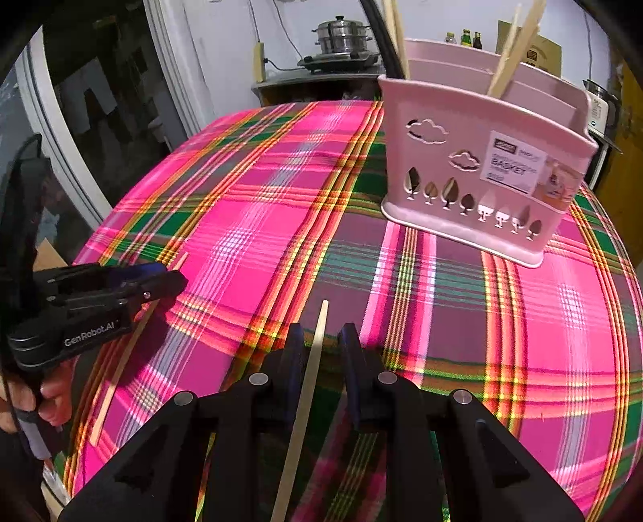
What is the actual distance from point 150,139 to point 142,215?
2.918 meters

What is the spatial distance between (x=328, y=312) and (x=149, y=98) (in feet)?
10.250

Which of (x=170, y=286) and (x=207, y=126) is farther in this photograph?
(x=207, y=126)

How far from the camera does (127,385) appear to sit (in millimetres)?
127

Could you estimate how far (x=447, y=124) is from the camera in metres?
0.110

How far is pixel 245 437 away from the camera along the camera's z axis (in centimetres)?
5.2

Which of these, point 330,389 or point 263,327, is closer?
point 330,389

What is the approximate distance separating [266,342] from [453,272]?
0.418 ft

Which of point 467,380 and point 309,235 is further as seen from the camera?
point 309,235

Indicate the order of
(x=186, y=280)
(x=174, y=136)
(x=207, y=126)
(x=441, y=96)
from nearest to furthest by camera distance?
(x=441, y=96) < (x=186, y=280) < (x=207, y=126) < (x=174, y=136)

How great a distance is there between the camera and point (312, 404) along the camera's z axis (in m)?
0.114

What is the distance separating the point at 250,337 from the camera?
5.63 inches

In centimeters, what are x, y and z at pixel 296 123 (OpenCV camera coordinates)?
(-3.8, -24.2, 35.8)

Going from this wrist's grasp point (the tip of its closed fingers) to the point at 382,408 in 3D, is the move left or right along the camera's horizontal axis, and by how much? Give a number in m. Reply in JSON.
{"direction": "right", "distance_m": 0.019}

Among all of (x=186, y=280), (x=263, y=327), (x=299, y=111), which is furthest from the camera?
(x=299, y=111)

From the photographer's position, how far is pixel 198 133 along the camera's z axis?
453 millimetres

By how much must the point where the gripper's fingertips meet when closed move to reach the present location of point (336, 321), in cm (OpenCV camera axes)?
(0.8, -0.6, 1.2)

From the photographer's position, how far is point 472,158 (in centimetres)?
11.7

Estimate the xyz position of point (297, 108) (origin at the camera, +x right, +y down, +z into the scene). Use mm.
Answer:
(-45, -327, 424)

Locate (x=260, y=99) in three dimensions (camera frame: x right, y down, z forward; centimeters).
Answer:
(-31.5, -89.7, 105.2)

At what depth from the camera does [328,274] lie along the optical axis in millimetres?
162

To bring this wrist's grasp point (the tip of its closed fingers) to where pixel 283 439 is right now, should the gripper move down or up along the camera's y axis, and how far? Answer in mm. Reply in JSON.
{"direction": "down", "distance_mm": 50}

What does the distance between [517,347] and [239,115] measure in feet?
2.056

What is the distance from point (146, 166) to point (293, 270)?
3.138m

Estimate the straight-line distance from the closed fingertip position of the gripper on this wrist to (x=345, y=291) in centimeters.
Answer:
3.6

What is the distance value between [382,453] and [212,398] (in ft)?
0.276

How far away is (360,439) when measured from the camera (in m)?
0.099
